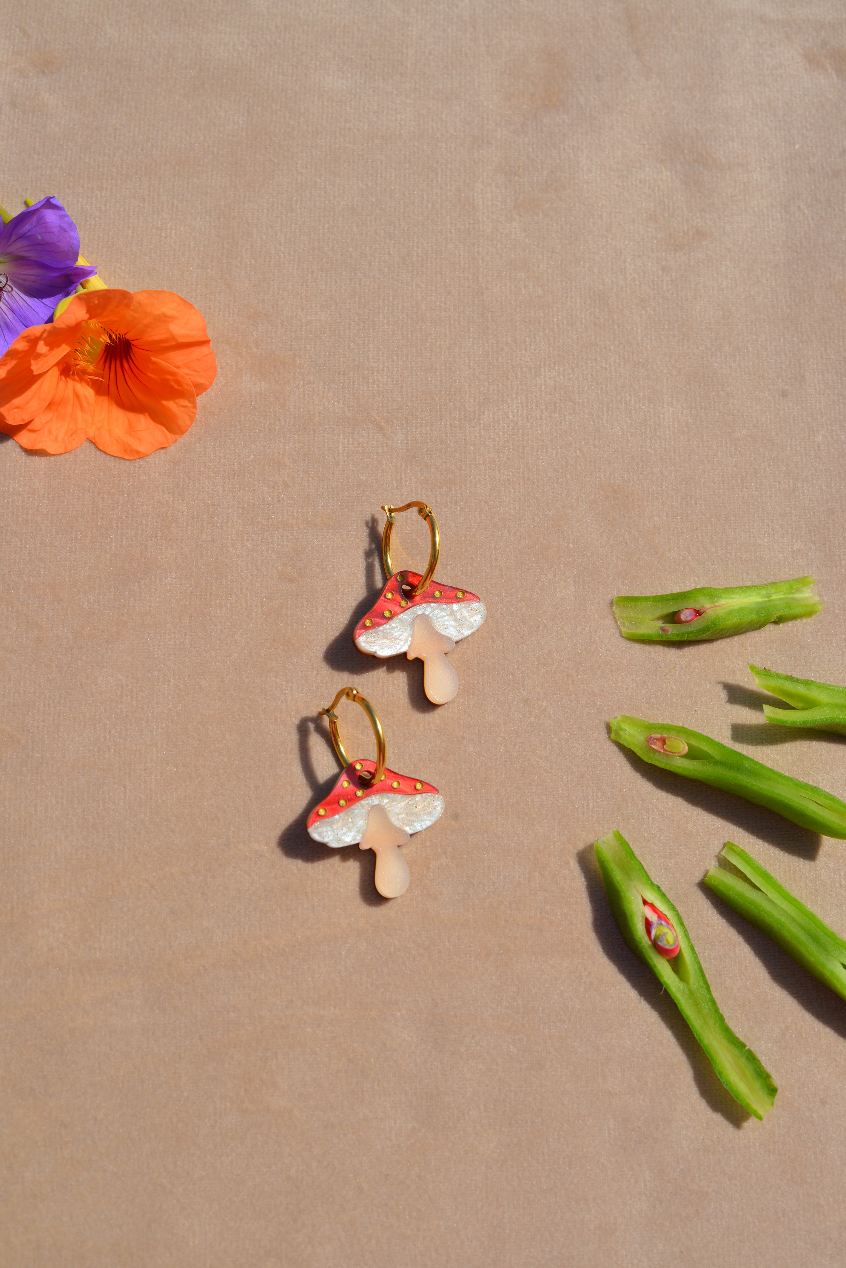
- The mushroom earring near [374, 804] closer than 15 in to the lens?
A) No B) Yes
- B)
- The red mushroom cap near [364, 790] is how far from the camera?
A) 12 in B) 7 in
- A)
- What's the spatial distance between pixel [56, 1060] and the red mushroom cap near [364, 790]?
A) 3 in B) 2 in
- A)
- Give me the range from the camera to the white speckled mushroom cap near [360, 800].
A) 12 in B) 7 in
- A)
